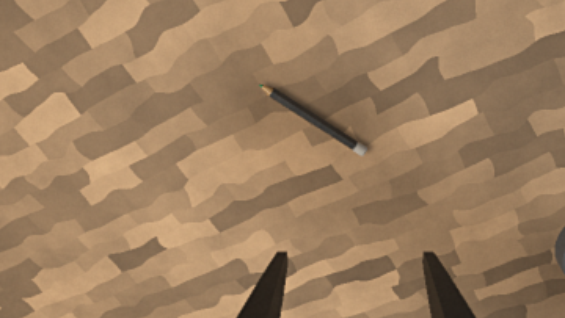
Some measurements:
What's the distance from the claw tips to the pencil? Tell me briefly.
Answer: From the fingertips, the distance to the pencil comes to 17.8 cm.
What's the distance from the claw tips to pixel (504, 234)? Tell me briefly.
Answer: From the fingertips, the distance to pixel (504, 234) comes to 25.8 cm.
